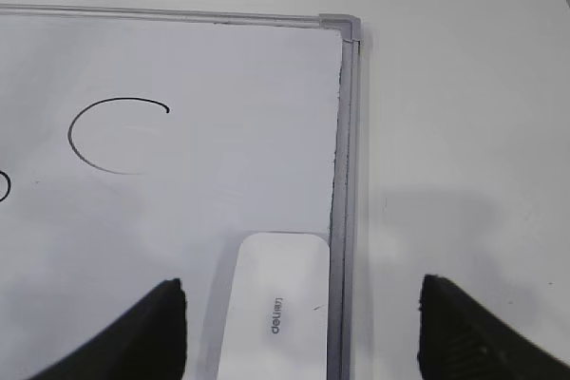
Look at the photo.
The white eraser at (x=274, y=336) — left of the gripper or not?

Yes

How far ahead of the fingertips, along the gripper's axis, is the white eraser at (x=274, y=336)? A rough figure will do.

12 centimetres

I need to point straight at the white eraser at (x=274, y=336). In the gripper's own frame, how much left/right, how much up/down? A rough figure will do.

Left: 1 centimetre, down: 11 centimetres

